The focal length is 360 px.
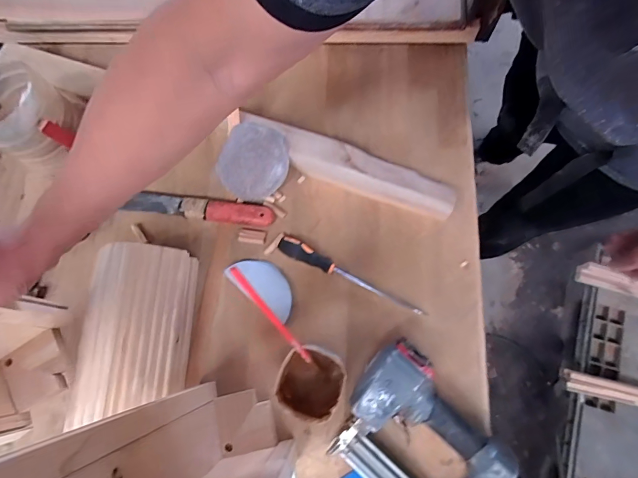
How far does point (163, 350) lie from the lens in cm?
45.5

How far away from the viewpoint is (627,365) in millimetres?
1013

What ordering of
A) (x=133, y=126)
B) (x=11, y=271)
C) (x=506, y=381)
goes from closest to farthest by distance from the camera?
(x=133, y=126)
(x=11, y=271)
(x=506, y=381)

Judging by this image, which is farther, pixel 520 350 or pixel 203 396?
pixel 520 350

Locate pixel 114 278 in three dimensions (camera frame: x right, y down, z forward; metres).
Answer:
(-0.254, 0.049, 0.444)

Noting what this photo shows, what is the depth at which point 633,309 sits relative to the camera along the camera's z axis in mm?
1056

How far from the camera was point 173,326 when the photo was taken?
0.469 m

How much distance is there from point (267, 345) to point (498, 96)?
1.493 m

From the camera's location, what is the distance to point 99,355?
1.400 feet

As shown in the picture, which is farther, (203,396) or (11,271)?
(203,396)

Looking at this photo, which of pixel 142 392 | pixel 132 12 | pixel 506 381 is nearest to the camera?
pixel 142 392

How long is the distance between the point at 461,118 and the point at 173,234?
0.494 meters

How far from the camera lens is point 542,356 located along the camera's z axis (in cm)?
116.3

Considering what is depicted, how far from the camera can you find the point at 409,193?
50.6 centimetres

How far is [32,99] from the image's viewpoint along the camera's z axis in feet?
1.522

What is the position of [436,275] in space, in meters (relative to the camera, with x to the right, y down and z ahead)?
(0.169, 0.052, 0.511)

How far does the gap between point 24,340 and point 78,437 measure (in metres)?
0.290

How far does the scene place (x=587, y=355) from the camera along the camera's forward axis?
1.036m

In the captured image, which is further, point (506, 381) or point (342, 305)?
point (506, 381)

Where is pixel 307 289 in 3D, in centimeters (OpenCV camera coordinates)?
(-1.7, 7.4, 52.0)

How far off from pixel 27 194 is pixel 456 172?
69.5 cm

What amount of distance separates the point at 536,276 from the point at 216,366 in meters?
1.141

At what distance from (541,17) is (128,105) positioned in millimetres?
327
